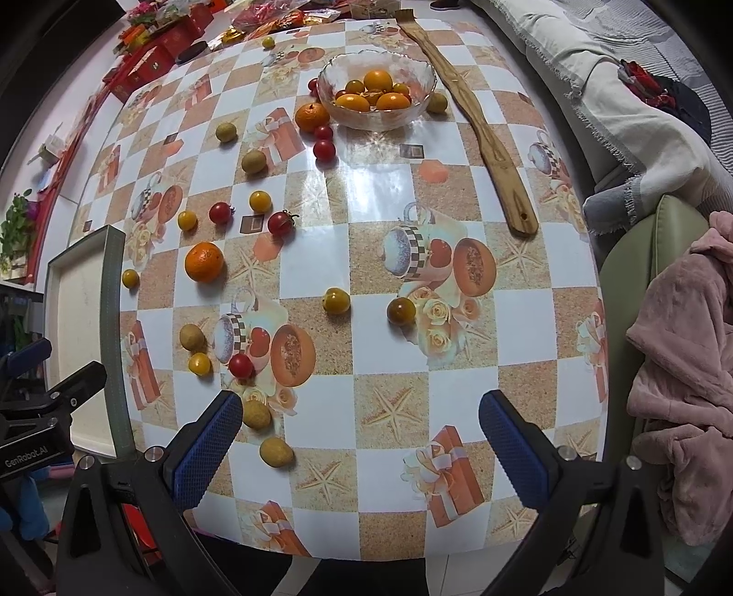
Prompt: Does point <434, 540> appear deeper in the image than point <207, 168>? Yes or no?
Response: no

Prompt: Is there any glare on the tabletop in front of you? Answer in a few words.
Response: Yes, a bright reflection near the middle.

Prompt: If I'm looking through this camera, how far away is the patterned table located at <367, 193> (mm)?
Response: 250

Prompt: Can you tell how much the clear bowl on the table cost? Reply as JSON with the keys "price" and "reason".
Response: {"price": null, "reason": "I can't tell what the bowl cost from a photo."}

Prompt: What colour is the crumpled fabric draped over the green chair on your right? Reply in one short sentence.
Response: The crumpled fabric is dusty pink.

